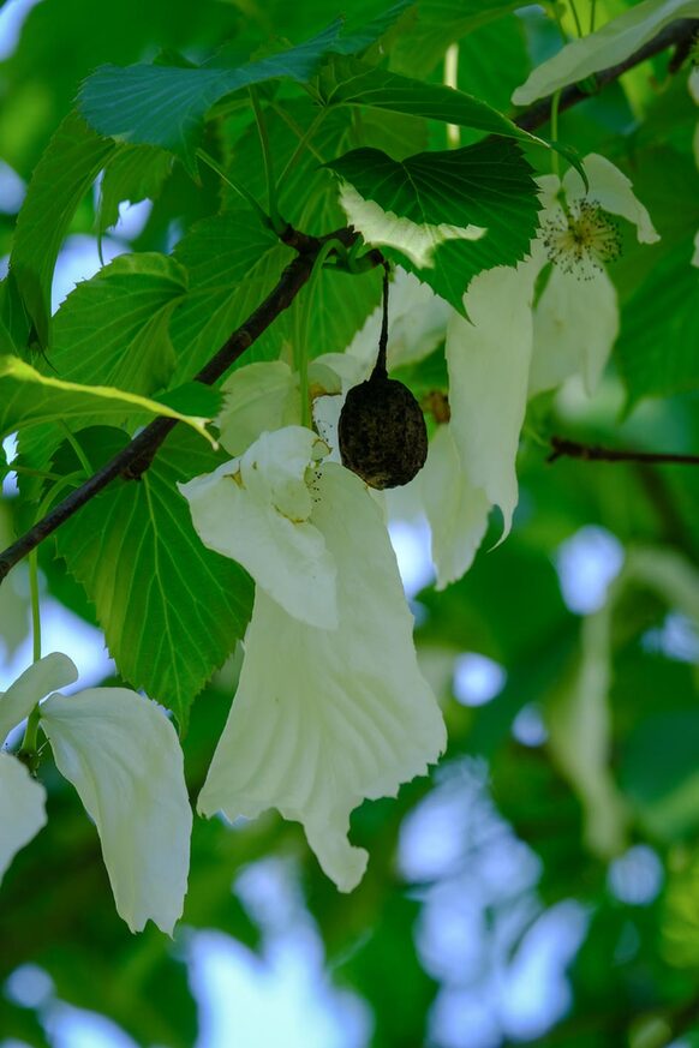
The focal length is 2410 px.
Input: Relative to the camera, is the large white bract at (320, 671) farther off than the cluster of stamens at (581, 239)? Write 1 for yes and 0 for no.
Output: 0
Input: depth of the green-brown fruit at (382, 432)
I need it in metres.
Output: 0.685 metres.
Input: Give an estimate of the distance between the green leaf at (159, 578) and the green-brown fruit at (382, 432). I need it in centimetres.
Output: 7.8 centimetres.
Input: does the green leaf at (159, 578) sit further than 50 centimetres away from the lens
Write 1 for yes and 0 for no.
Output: 1
